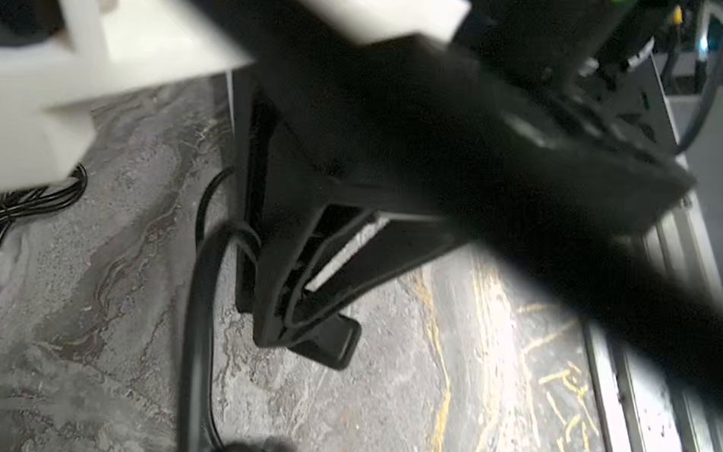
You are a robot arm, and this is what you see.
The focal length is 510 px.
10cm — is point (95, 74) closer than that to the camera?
yes
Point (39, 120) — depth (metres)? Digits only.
0.069
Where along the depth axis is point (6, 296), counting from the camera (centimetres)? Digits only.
32.1
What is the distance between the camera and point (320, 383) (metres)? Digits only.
0.323
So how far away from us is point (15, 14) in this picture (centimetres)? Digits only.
6.1
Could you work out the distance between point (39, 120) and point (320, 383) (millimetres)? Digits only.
277
